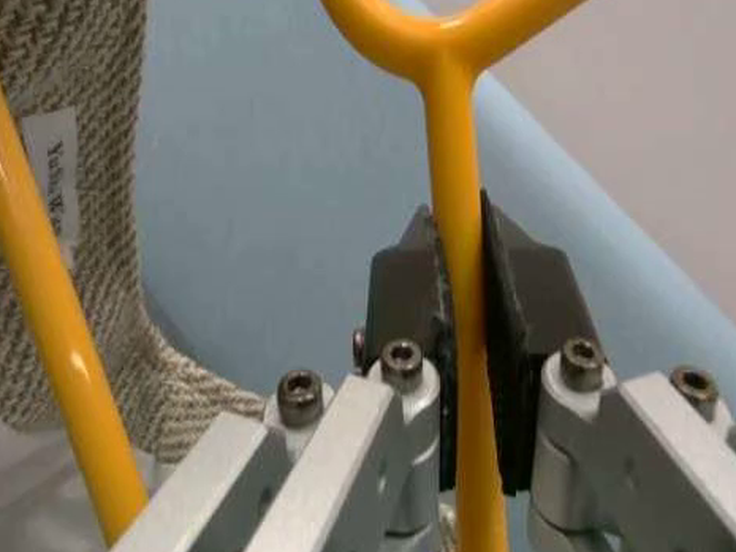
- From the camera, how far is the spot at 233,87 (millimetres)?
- 586mm
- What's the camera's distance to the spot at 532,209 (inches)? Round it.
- 20in
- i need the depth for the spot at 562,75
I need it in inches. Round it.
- 23in
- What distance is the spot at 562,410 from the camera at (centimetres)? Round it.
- 8cm
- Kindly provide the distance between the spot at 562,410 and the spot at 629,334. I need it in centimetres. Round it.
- 44cm
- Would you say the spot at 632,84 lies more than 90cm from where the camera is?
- no
